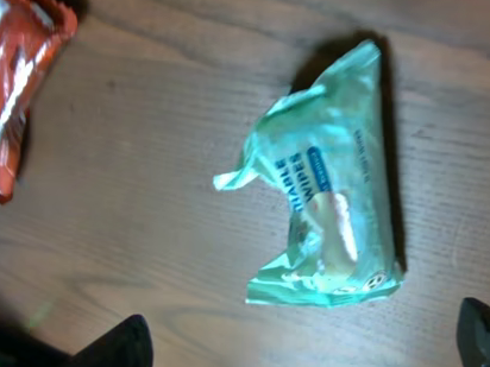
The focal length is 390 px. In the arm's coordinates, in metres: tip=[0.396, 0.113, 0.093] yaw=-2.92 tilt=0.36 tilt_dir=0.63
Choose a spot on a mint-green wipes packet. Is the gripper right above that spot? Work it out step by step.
Mint-green wipes packet: at (313, 146)
Spot straight below the gripper: (351, 196)
Gap right in the picture ≈ -0.016 m
Gap up in the picture ≈ 0.019 m
Picture right, in the arm's axes = (cos(yaw), sin(yaw)) = (cos(-2.92), sin(-2.92)) = (-0.976, -0.220)
Picture up, in the arm's axes = (-sin(yaw), cos(yaw)) = (0.220, -0.976)
Move = gap right * picture right + gap up * picture up = -0.016 * (-0.976, -0.220) + 0.019 * (0.220, -0.976) = (0.020, -0.015) m
New position = tip + move = (0.396, 0.113) + (0.020, -0.015) = (0.416, 0.098) m
Length of the move = sqrt(0.020^2 + (-0.015)^2) = 0.025 m
Lined up (within 0.02 m)? 0.025 >= 0.02, so no
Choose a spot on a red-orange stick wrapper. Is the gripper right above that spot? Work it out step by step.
Red-orange stick wrapper: at (25, 24)
Spot straight below the gripper: (351, 196)
Gap right in the picture ≈ -0.160 m
Gap up in the picture ≈ 0.053 m
Picture right, in the arm's axes = (cos(yaw), sin(yaw)) = (cos(-2.92), sin(-2.92)) = (-0.976, -0.220)
Picture up, in the arm's axes = (-sin(yaw), cos(yaw)) = (0.220, -0.976)
Move = gap right * picture right + gap up * picture up = -0.160 * (-0.976, -0.220) + 0.053 * (0.220, -0.976) = (0.168, -0.017) m
New position = tip + move = (0.396, 0.113) + (0.168, -0.017) = (0.564, 0.096) m
Length of the move = sqrt(0.168^2 + (-0.017)^2) = 0.169 m
Lined up (within 0.02 m)? 0.169 >= 0.02, so no
